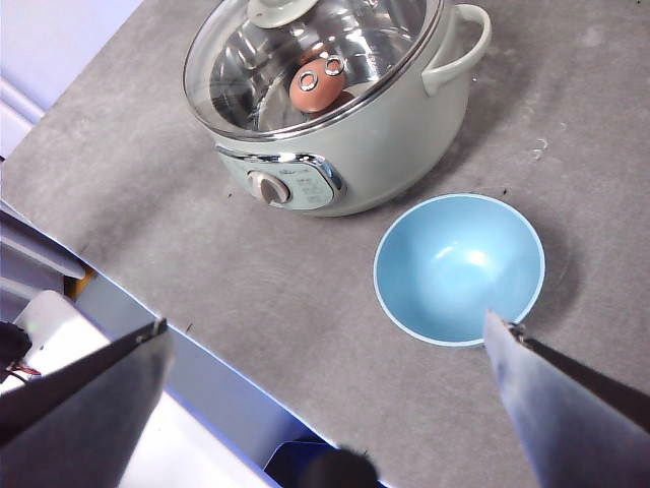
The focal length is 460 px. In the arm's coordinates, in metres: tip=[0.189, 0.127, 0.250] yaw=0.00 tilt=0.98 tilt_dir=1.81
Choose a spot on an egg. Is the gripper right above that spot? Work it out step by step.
Egg: at (315, 87)
Spot straight below the gripper: (442, 455)
Offset right in the picture ≈ -0.069 m
Offset up in the picture ≈ 0.307 m
Picture right, in the arm's axes = (cos(yaw), sin(yaw)) = (cos(0.00), sin(0.00)) = (1.000, 0.000)
Picture up, in the arm's axes = (-sin(yaw), cos(yaw)) = (0.000, 1.000)
Move = offset right × picture right + offset up × picture up = -0.069 × (1.000, 0.000) + 0.307 × (0.000, 1.000) = (-0.069, 0.307) m
New position = tip + move = (0.189, 0.127) + (-0.069, 0.307) = (0.120, 0.434) m
Distance to move = √((-0.069)² + 0.307²) = 0.315 m
Lined up (within 0.02 m)? 0.315 ≥ 0.02, so no
